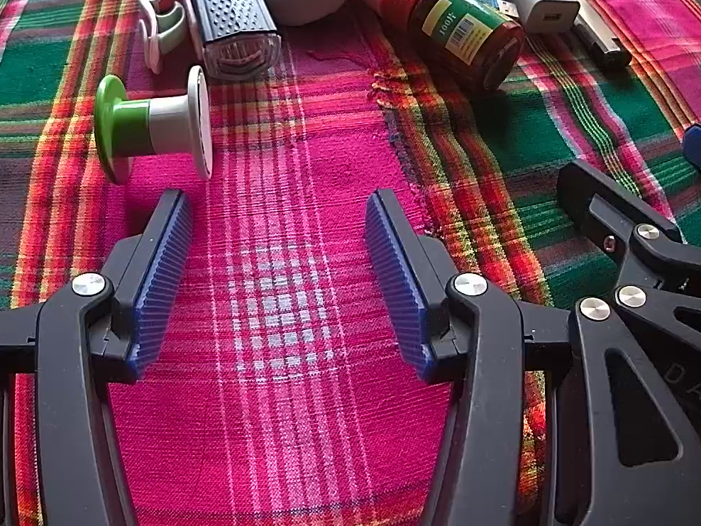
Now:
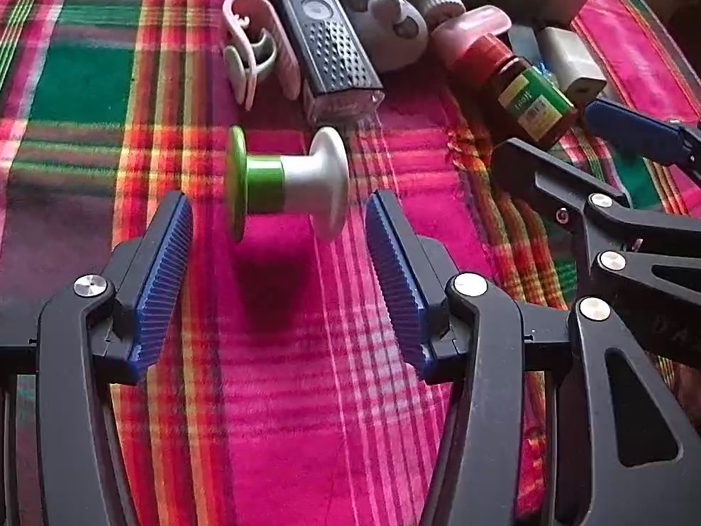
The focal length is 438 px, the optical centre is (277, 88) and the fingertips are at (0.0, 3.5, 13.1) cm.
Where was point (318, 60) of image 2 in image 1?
[211, 15]
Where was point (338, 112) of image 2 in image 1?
[244, 63]
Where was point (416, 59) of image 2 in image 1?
[338, 7]
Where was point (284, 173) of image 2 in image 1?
[149, 111]
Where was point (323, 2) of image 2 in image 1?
out of view
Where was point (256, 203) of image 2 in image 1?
[122, 142]
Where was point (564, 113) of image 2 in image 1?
[496, 28]
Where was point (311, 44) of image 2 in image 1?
[207, 2]
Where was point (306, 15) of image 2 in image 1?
out of view
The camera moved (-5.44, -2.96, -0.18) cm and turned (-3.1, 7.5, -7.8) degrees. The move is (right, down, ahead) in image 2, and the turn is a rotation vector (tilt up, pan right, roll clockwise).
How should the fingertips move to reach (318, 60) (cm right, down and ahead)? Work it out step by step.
In image 1: (211, 15)
Lens distortion: small
Without the rotation = (211, 15) rotated by (3.1, -7.5, 7.8) degrees = (163, -25)
Disparity in x = 163 - 318 = -155 px
Pixels from centre = 163 - 277 = -114 px
Depth = (focal length · move right - pixels from centre · move ahead) / disparity = (438 · (-5.44) - (-114) · (-0.18)) / (-155) = (-2382.72 - 20.52) / (-155) = -2403.24 / (-155) = 15.5 cm
Right of the camera = (x - centre x) · depth / focal length = (318 - 277) · 15.5 / 438 = 1.5 cm
Down from the camera = (y - centre y) · depth / focal length = (60 - 88) · 15.5 / 438 = -1.0 cm
From the fingertips = (right, down, depth) - fingertips = (1.5, -1.0, 15.5) - (0.0, 3.5, 13.1) = (1.5, -4.5, 2.4) cm
Would closing now pinch that exact spot? no
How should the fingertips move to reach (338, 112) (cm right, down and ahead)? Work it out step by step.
In image 1: (244, 63)
Lens distortion: small
Without the rotation = (244, 63) rotated by (3.1, -7.5, 7.8) degrees = (191, 30)
Disparity in x = 191 - 338 = -147 px
Pixels from centre = 191 - 277 = -86 px
Depth = (focal length · move right - pixels from centre · move ahead) / disparity = (438 · (-5.44) - (-86) · (-0.18)) / (-147) = (-2382.72 - 15.48) / (-147) = -2398.2 / (-147) = 16.3 cm
Right of the camera = (x - centre x) · depth / focal length = (338 - 277) · 16.3 / 438 = 2.3 cm
Down from the camera = (y - centre y) · depth / focal length = (112 - 88) · 16.3 / 438 = 0.9 cm
From the fingertips = (right, down, depth) - fingertips = (2.3, 0.9, 16.3) - (0.0, 3.5, 13.1) = (2.3, -2.6, 3.2) cm
Would closing now pinch that exact spot? no
